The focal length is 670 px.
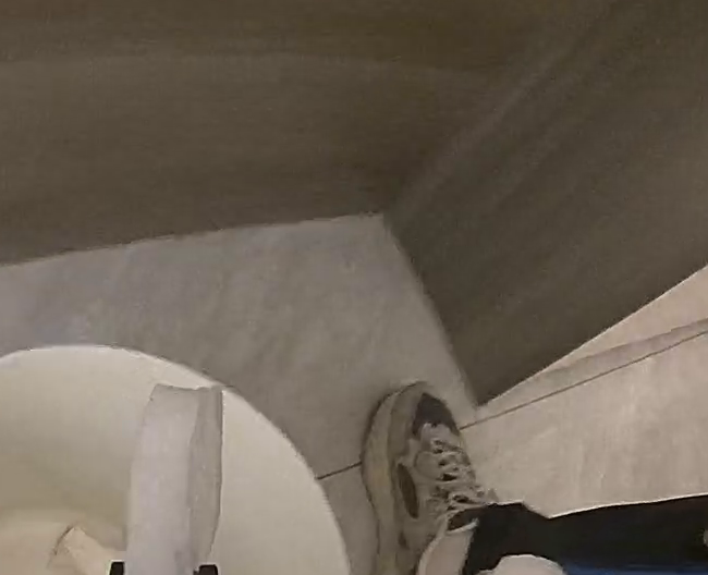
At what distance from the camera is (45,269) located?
59.4 centimetres

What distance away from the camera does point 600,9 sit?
568 millimetres

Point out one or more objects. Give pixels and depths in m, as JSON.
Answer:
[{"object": "round white bin", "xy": [0, 448], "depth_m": 0.332}, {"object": "thin white foam sheet", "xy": [174, 468], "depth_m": 0.106}]

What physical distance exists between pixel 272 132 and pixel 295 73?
78 millimetres

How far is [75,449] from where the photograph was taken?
1.226 feet

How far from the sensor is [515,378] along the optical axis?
731 millimetres

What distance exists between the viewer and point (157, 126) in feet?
1.687

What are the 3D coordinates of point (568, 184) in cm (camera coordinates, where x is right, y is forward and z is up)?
(21.5, 64.1, 10.7)

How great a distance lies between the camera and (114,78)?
0.440 meters

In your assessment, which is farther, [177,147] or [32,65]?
[177,147]

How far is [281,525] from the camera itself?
339 millimetres

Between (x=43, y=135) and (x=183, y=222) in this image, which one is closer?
(x=43, y=135)

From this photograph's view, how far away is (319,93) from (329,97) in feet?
0.041

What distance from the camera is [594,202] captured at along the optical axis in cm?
62.0

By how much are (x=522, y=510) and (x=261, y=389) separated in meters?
0.276

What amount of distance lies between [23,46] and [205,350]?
348mm

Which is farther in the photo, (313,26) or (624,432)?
(624,432)

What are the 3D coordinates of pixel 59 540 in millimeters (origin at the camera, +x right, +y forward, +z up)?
(-225, 456, -194)
